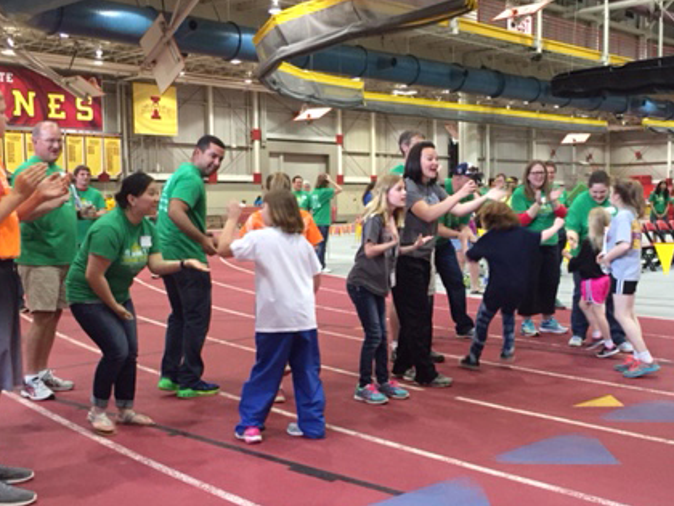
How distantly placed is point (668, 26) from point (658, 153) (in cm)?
671

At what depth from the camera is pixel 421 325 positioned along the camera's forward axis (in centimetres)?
569

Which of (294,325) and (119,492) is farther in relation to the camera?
(294,325)

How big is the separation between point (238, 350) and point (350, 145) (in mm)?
25393

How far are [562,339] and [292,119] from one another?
23.6 metres

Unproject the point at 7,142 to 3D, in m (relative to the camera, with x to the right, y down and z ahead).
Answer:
(-9.46, -3.18, 22.26)

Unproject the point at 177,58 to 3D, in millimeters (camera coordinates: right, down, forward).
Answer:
(-2341, -2852, 11301)

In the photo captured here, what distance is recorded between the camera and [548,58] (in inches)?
1040

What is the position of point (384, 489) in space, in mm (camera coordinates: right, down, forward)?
(233, 1158, 3705)

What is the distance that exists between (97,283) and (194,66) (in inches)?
878

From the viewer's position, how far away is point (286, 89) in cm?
1623

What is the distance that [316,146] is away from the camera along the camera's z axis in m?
30.8

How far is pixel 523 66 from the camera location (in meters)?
30.4

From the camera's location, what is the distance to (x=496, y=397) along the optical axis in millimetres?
5502

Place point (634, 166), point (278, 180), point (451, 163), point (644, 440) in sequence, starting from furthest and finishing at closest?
point (634, 166) > point (451, 163) > point (278, 180) > point (644, 440)

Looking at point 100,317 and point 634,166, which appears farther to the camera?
point 634,166

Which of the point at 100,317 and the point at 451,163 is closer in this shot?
the point at 100,317

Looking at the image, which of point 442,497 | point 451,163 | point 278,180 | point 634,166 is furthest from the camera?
point 634,166

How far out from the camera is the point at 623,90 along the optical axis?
17.0m

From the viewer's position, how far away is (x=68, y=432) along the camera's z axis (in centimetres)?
474

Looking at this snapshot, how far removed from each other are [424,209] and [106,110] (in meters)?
22.1

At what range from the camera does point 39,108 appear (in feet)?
77.7

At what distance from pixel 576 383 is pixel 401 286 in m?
1.63
